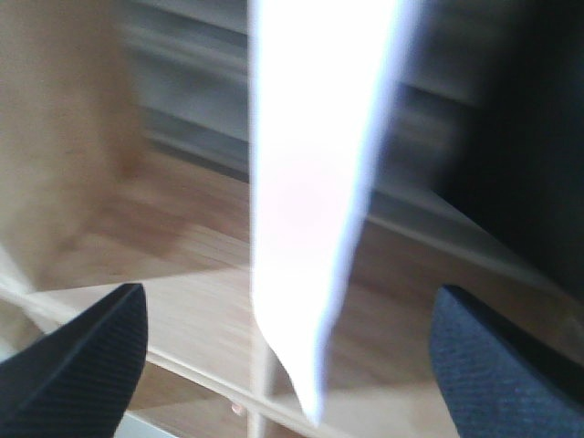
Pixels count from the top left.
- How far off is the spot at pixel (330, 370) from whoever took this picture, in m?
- Estimated at 0.544 metres.
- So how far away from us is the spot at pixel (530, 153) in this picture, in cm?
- The depth is 49.4 centimetres.
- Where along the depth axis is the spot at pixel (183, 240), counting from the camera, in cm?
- 63.9 centimetres, roughly.
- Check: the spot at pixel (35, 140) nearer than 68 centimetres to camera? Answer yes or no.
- Yes.
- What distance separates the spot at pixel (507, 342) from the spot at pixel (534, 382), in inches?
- Best guess: 0.5 inches.
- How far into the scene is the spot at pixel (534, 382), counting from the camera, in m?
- Close to 0.076 metres.
